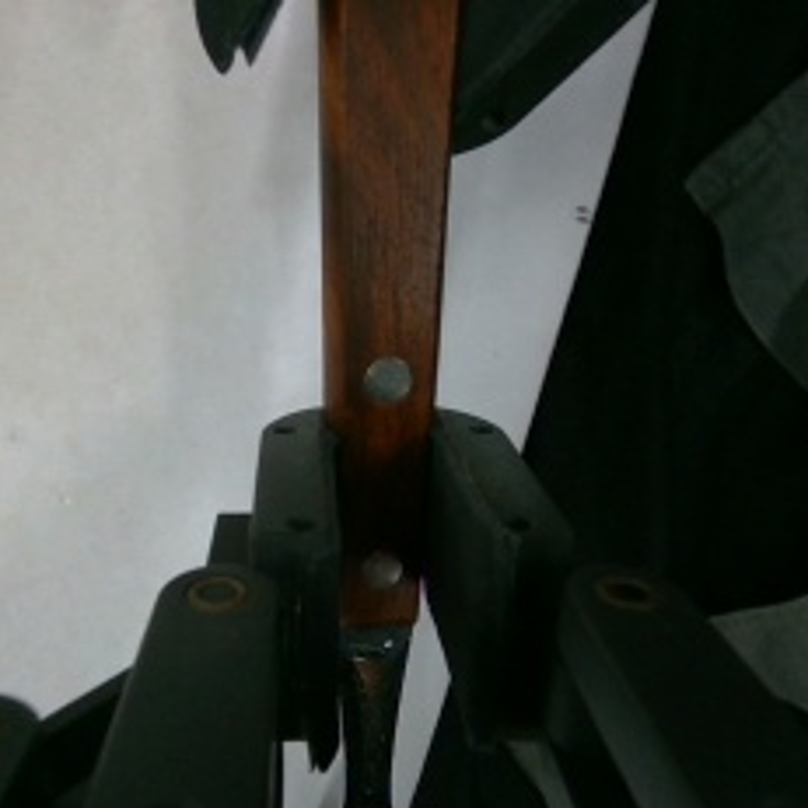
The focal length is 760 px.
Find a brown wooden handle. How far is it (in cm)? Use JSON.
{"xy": [390, 40], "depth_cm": 7.1}
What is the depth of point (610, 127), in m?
0.134
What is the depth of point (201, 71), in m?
0.126
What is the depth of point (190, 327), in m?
0.132
